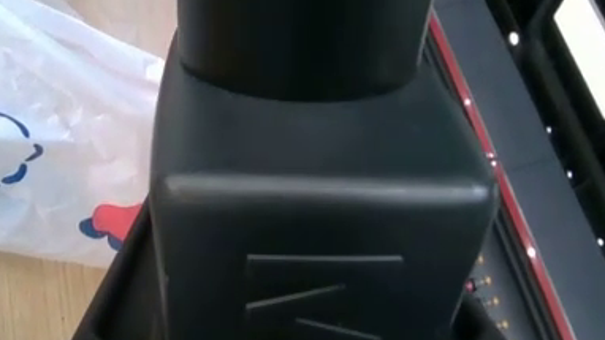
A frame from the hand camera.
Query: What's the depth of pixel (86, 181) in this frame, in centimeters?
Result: 15.0 cm
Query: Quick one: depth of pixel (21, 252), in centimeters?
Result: 15.5 cm
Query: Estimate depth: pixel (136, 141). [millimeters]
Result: 159 mm
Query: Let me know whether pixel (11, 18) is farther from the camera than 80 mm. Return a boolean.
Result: True
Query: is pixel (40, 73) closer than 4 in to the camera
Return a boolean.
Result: False
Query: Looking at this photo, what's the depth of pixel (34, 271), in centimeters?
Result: 18.2 cm
